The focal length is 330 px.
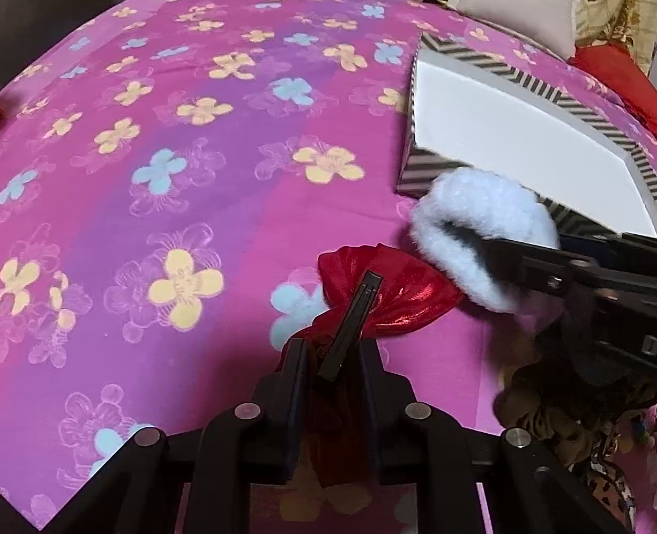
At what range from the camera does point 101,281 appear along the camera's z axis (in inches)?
5.73

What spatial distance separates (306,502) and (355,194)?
0.163 metres

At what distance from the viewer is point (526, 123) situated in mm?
273

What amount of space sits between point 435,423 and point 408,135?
0.162m

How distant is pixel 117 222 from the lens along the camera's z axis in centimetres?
16.4

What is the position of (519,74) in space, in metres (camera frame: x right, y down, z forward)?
(0.212, -0.214, 0.277)

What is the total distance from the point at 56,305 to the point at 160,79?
8.88 inches

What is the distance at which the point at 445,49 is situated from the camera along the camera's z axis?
0.283m

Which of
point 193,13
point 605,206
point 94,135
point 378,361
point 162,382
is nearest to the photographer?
point 378,361

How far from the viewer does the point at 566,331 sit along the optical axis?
13.2cm

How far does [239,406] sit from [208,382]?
62 mm

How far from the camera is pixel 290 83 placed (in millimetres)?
249

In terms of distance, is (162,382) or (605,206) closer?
(162,382)

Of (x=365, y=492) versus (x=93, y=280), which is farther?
(x=93, y=280)

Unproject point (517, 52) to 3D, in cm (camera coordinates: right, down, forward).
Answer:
(32.3, -36.8, 40.7)

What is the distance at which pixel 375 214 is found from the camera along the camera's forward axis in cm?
18.7

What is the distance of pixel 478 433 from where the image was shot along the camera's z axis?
6.9 cm

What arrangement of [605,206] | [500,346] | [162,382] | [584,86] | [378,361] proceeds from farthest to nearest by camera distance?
[584,86] > [605,206] > [500,346] > [162,382] > [378,361]

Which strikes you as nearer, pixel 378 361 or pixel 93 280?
pixel 378 361

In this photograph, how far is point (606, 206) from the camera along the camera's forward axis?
0.232m

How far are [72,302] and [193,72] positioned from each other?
0.233m

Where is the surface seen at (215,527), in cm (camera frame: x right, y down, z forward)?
(-2.0, 4.6, 4.2)

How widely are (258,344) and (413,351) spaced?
72 millimetres
